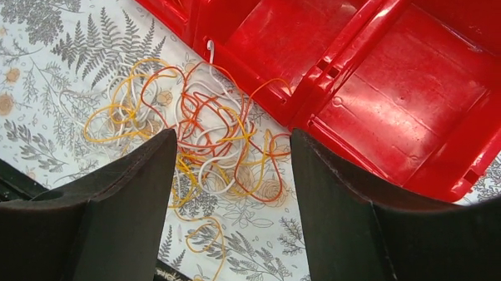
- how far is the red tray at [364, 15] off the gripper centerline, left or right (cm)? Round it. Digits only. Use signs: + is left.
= -10
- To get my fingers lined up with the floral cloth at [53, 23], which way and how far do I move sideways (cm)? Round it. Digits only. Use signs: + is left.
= +23
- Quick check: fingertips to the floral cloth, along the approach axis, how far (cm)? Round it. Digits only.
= 26
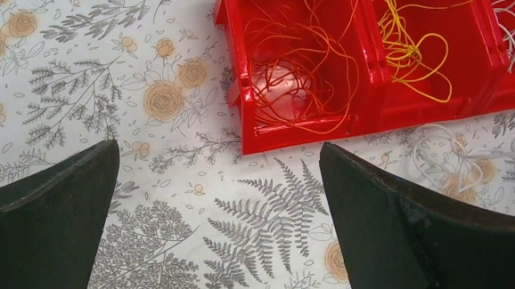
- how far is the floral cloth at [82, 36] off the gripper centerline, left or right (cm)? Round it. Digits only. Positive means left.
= +14
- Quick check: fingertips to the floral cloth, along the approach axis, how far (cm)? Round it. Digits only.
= 20
